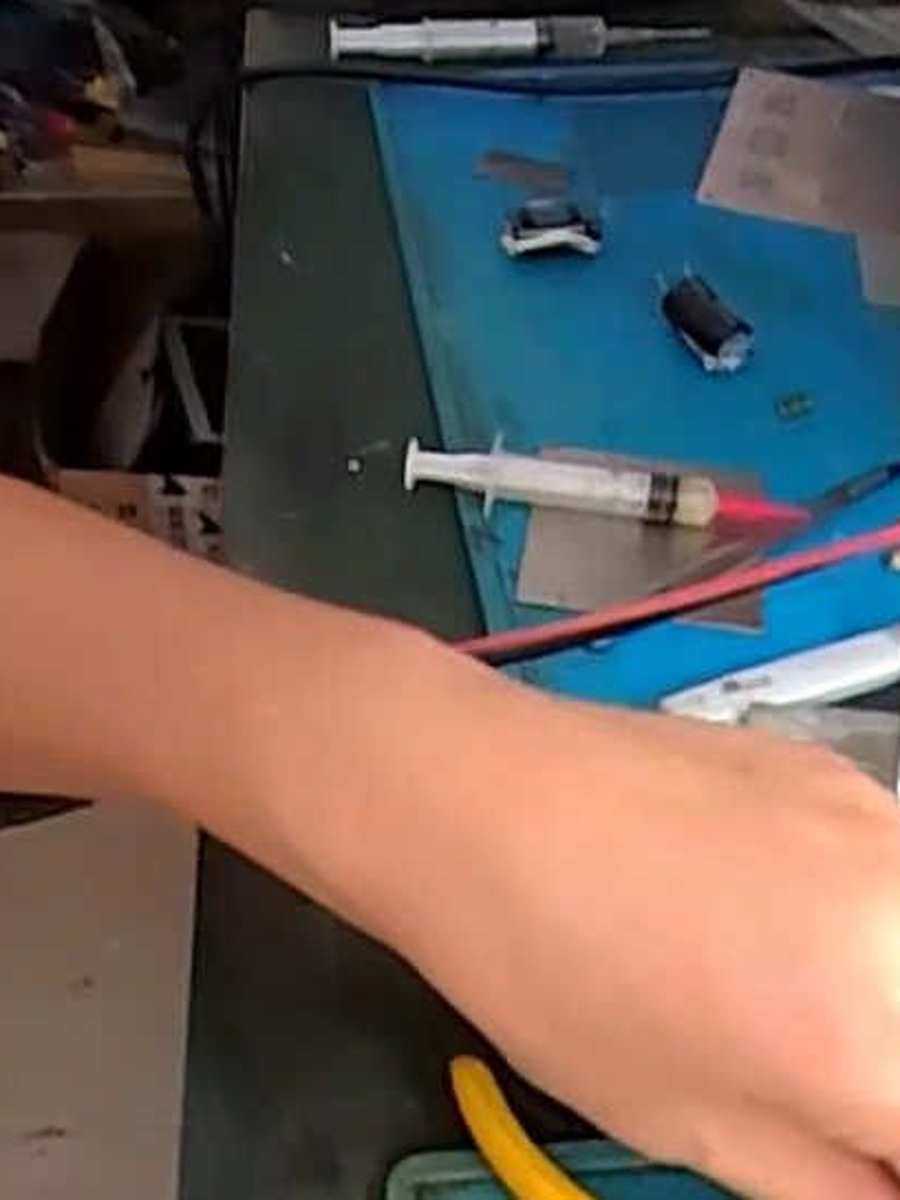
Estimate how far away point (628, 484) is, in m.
0.431
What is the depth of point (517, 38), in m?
0.652
